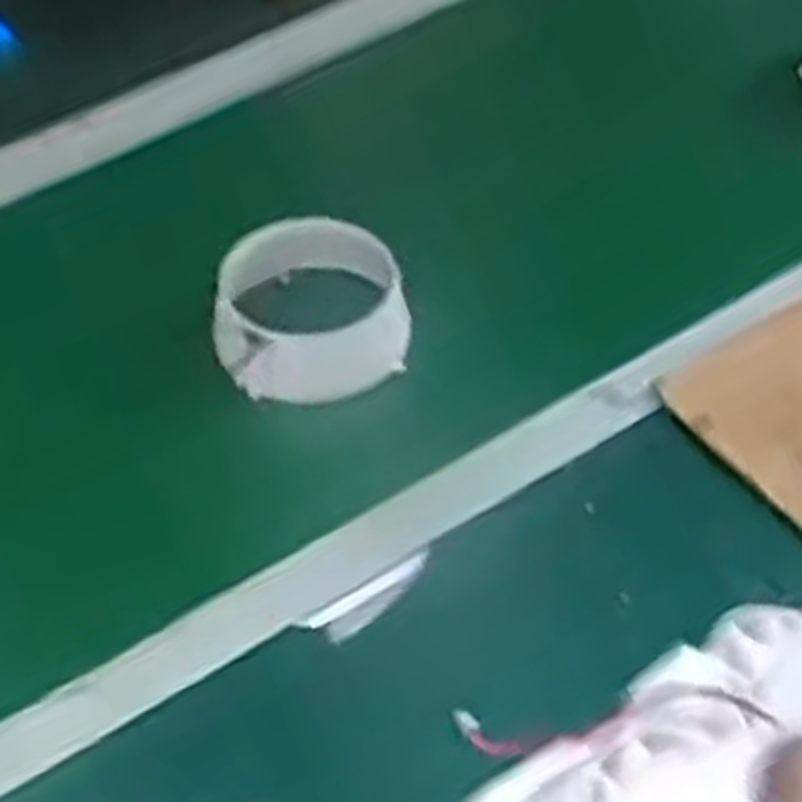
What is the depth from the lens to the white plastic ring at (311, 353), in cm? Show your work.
Edges: (213, 314), (411, 314)
Actual size across the view ≈ 12.7 cm
Size in pixels = 411 - 213 = 198 px
Focal length ≈ 1520 px
Distance from the camera = focal length × actual size / size in pixels = 1520 × 12.7 / 198 = 97.5 cm
